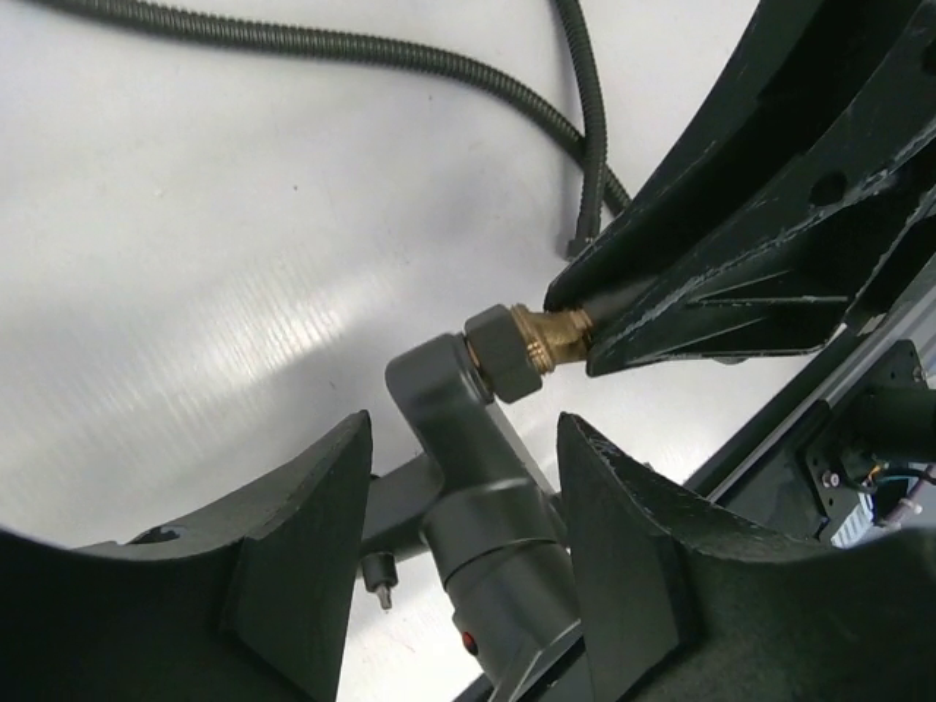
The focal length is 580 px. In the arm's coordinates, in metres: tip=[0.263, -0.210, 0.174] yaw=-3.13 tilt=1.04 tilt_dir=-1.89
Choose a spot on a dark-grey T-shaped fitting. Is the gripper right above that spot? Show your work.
Dark-grey T-shaped fitting: pixel (465, 483)
Going straight down, the gripper lands at: (413, 421)
Error right in the picture: about 0.020 m
Error up in the picture: about -0.020 m
Picture right, in the arm's axes = (cos(yaw), sin(yaw)) = (cos(-3.13), sin(-3.13)) = (-1.000, -0.012)
Picture up, in the arm's axes = (-sin(yaw), cos(yaw)) = (0.012, -1.000)
Move = error right * picture right + error up * picture up = 0.020 * (-1.000, -0.012) + (-0.020) * (0.012, -1.000) = (-0.020, 0.020) m
New position = tip + move = (0.263, -0.210) + (-0.020, 0.020) = (0.243, -0.190) m
Distance to move = sqrt((-0.020)^2 + 0.020^2) = 0.028 m
Lined up (within 0.02 m)? 0.028 >= 0.02, so no
